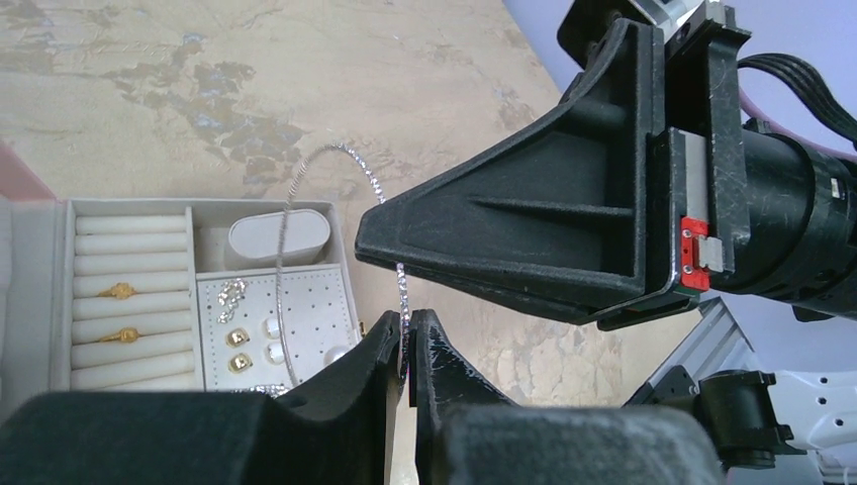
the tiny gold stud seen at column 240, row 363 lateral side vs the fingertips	left
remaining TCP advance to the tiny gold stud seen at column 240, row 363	4.6 centimetres
